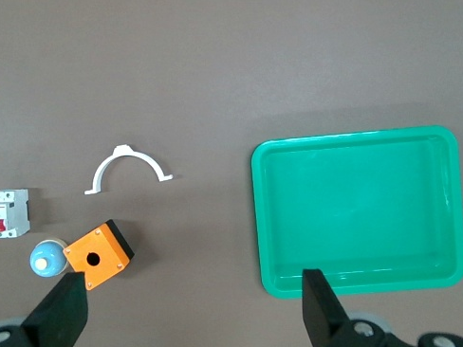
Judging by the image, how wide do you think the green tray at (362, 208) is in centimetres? Probably around 32.8 centimeters.
